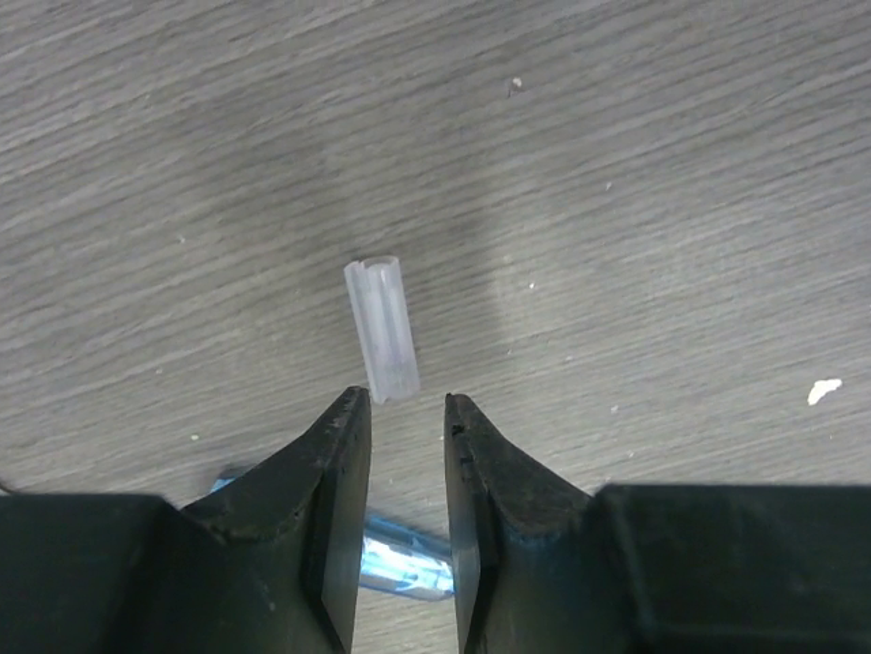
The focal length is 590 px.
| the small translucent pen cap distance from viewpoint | 157 millimetres |
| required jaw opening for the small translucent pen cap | 14 millimetres |
